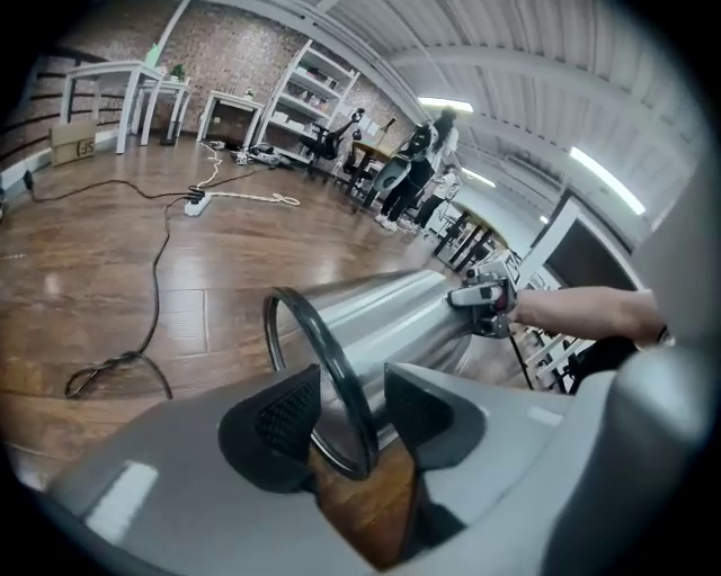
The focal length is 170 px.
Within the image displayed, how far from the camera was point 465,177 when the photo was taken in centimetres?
375.7

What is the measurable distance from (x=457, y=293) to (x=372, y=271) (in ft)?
1.902

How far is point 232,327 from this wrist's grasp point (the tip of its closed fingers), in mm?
326

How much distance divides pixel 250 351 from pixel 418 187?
1862mm

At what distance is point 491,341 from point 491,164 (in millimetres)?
4572

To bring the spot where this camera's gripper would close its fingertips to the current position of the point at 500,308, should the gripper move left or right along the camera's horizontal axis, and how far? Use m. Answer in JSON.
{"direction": "right", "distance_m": 0.241}

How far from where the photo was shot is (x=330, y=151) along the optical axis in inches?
75.90

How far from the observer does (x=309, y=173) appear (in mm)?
2323

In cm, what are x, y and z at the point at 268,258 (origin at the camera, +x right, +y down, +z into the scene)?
(-28.7, -9.1, 51.3)

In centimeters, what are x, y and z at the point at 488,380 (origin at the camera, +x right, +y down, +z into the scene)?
(51.5, 37.4, 52.1)

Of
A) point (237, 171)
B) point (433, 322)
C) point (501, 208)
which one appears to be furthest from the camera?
point (501, 208)

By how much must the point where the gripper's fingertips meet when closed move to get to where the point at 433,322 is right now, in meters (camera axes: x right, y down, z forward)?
(0.080, -0.011, 0.077)

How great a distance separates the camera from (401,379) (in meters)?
0.078

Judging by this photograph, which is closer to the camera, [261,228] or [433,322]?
[433,322]

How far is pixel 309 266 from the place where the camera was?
0.589 metres

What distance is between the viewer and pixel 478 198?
146.64 inches

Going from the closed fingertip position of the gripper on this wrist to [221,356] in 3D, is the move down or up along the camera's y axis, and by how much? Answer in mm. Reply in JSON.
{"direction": "down", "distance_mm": 74}

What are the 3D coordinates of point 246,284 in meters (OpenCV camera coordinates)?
(-0.288, -0.005, 0.396)

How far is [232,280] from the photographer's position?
379 mm

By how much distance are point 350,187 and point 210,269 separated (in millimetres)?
2431

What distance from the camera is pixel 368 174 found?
8.502 ft

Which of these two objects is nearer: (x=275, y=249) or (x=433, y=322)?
(x=433, y=322)

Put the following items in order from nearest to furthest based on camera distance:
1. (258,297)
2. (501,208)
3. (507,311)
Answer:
(507,311), (258,297), (501,208)

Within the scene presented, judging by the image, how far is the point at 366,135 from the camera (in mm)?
2889

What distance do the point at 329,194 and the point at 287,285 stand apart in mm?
1654

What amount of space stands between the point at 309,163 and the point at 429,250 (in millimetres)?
2215

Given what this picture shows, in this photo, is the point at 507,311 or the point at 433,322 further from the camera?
the point at 507,311
